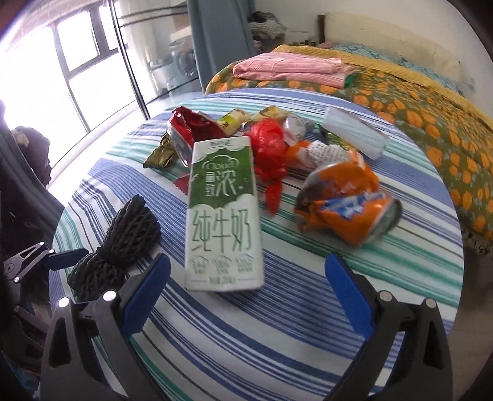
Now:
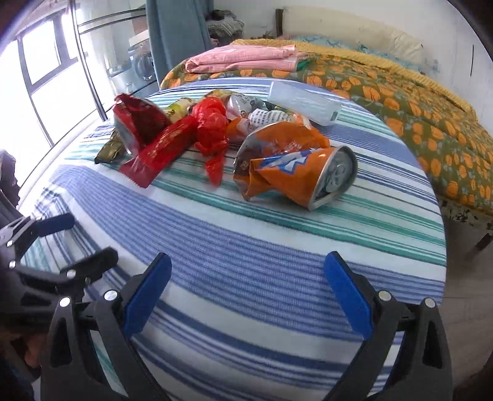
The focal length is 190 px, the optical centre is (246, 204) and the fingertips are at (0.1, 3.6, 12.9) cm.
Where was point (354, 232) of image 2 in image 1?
[387, 270]
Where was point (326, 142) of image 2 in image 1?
[375, 181]
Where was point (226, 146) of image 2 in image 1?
[284, 173]
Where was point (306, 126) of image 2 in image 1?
[361, 166]
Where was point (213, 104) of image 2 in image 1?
[273, 128]
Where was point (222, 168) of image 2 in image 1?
[280, 196]
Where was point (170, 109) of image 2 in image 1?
[223, 121]
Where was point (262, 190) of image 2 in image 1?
[318, 227]
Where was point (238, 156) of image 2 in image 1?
[300, 193]
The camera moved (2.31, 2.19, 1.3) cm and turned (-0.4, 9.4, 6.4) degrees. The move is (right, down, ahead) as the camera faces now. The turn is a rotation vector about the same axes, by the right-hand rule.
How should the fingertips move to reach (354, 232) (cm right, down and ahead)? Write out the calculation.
Same point in image 1: (387, 270)
Lens distortion: too large to triangulate
Depth by eye ≈ 12.7 cm
Right of the camera ≈ 8.2 cm
Down from the camera ≈ 2.2 cm
Offset = (right, down, depth) − fingertips = (8.2, 2.2, 12.7) − (0.1, 3.6, 12.9) = (8.1, -1.4, -0.2) cm
Between the fingers? no
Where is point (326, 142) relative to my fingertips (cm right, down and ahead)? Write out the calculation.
Same point in image 1: (375, 181)
Lens distortion: large, but it has little effect on this depth
Without the rotation = (375, 181) rotated by (0.4, -9.4, -6.4) degrees = (331, 170)
Disparity in y = 170 − 142 = 28 px
Pixels from centre = 170 − 204 = -34 px
Depth = (focal length × move down − pixels from centre × move ahead) ÷ disparity = (190 × 2.19 − (-34) × 1.3) ÷ 28 = (416.1 − (-44.2)) ÷ 28 = 460.3 ÷ 28 = 16.4 cm
Right of the camera ≈ 7.6 cm
Down from the camera ≈ -5.9 cm
Offset = (right, down, depth) − fingertips = (7.6, -5.9, 16.4) − (0.1, 3.6, 12.9) = (7.5, -9.5, 3.5) cm
Between the fingers? no
